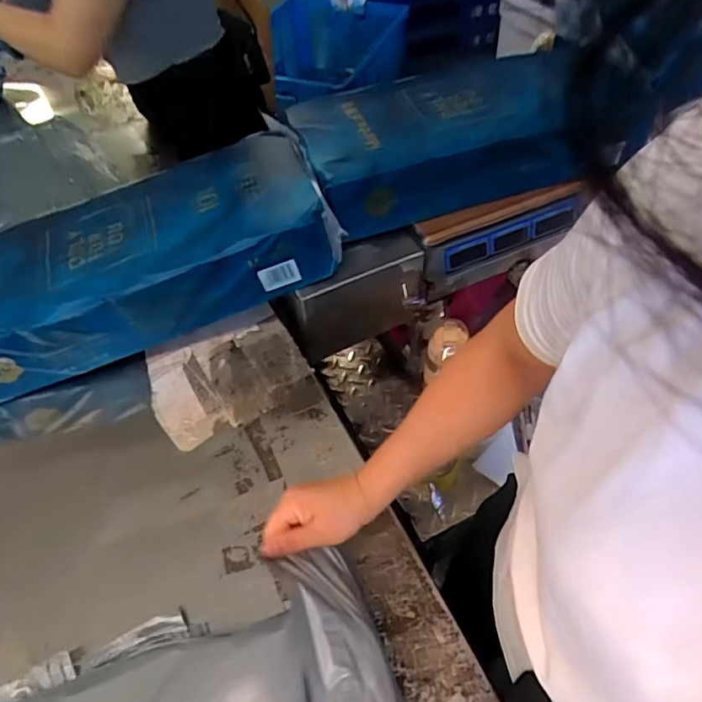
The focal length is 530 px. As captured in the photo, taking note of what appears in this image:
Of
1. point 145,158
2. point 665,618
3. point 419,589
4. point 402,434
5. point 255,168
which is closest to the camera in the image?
point 665,618

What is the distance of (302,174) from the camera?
0.712 meters

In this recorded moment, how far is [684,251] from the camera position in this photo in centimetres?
23.9

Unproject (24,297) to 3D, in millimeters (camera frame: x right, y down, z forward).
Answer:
(-405, -67, 660)

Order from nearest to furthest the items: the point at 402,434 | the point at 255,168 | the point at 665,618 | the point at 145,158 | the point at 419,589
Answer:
the point at 665,618 → the point at 402,434 → the point at 419,589 → the point at 255,168 → the point at 145,158

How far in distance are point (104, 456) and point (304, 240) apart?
0.371m

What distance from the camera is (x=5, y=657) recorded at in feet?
1.716

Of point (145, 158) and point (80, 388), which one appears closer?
point (80, 388)

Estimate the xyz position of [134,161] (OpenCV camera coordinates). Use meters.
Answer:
(-0.409, -0.359, 1.008)

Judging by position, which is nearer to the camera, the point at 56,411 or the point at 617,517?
the point at 617,517

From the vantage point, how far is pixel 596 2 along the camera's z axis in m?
0.917

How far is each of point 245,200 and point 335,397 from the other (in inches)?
18.44

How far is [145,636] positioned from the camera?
1.733ft

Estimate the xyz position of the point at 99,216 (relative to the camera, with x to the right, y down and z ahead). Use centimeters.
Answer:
(-34.4, -18.5, 72.9)

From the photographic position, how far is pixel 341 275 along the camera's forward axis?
750 millimetres

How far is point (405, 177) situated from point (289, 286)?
0.733ft

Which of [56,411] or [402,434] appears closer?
[402,434]

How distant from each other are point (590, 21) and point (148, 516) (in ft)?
3.441

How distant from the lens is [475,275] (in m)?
0.862

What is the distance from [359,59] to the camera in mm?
2244

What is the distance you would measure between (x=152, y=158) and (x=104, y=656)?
0.830m

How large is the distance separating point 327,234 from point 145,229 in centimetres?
23.4

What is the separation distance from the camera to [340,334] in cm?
87.1
